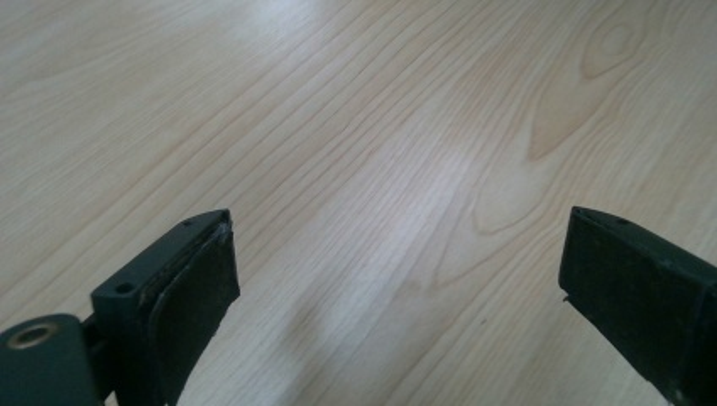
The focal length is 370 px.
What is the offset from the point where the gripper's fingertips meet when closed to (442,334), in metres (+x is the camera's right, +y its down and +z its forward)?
(0.022, 0.041, 0.023)

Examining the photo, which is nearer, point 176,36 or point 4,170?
point 4,170

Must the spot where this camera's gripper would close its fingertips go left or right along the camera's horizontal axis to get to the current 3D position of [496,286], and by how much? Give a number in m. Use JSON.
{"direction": "right", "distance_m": 0.044}

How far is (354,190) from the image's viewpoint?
16.2 cm

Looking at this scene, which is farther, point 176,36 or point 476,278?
point 176,36

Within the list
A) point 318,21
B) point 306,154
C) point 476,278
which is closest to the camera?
point 476,278

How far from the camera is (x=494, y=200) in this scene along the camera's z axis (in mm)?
155

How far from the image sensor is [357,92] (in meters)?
0.18

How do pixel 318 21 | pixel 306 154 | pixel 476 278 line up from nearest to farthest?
1. pixel 476 278
2. pixel 306 154
3. pixel 318 21

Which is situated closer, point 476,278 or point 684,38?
point 476,278

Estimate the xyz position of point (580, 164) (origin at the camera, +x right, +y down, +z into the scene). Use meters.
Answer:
(0.095, -0.017, 0.157)

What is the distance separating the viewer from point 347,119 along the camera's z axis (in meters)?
0.18

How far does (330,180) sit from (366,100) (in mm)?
45

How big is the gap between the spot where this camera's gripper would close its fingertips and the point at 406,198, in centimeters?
4.7

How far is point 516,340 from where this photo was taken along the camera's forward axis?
0.439 ft

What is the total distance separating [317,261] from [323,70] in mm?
101

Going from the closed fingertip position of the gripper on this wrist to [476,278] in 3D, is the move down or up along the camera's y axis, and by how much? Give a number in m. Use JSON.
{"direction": "down", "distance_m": 0.022}

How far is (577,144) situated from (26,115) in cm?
27.3

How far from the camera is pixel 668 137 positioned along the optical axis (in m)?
0.16

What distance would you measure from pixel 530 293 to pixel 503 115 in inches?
3.15

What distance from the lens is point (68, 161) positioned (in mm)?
178

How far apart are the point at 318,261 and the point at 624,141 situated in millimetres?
142

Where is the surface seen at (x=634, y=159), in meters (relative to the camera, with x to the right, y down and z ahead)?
(0.118, -0.019, 0.156)

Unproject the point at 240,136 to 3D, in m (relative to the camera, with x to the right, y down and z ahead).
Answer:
(-0.057, -0.032, 0.177)

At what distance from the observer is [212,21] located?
21.0 cm

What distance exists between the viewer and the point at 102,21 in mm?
217

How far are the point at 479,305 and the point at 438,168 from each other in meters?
0.06
